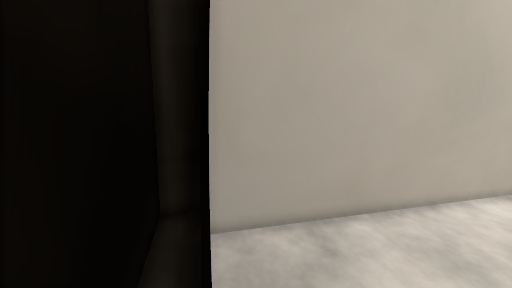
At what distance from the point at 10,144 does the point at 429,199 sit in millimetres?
893

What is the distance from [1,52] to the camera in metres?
0.10

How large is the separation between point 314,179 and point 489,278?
364mm

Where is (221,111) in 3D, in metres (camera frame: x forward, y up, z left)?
(0.389, 0.065, 0.069)

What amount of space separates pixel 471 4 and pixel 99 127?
83.6cm

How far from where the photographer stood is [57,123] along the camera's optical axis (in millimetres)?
142

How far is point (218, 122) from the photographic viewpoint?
1.286ft

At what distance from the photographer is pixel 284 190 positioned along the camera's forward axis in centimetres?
47.3

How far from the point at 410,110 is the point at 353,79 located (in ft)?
0.69

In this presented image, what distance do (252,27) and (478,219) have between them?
825mm

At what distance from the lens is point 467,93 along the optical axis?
56.6 cm

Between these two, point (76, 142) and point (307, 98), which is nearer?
point (76, 142)

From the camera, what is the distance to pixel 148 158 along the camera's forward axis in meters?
0.39

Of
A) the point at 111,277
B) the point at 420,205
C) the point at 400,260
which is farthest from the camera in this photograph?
the point at 420,205

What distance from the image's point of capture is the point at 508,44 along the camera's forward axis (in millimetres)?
564

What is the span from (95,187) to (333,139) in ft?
1.49

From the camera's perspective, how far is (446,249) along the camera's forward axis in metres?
0.45

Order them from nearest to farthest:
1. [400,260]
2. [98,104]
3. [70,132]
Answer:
[70,132]
[98,104]
[400,260]

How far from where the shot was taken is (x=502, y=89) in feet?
1.98

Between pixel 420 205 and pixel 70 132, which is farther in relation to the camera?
pixel 420 205

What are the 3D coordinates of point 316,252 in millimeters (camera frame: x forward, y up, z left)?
(412, -229, -128)

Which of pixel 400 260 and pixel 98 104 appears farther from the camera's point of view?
pixel 400 260

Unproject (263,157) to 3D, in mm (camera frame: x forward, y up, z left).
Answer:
(437, -30, -17)
